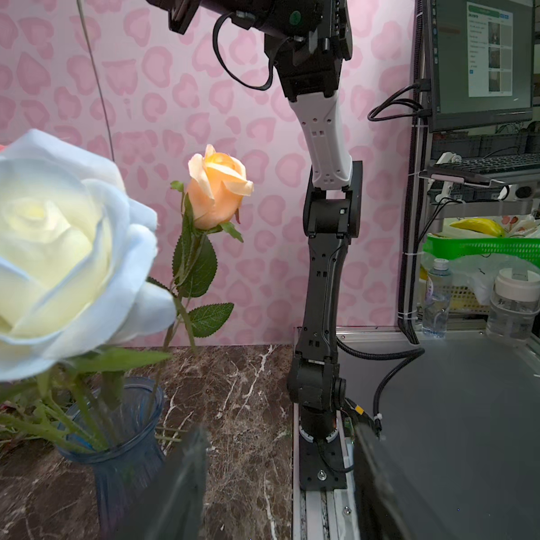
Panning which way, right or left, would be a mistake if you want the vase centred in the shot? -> right
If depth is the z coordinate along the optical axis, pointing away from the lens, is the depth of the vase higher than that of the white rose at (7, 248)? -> yes
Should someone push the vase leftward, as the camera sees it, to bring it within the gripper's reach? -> no
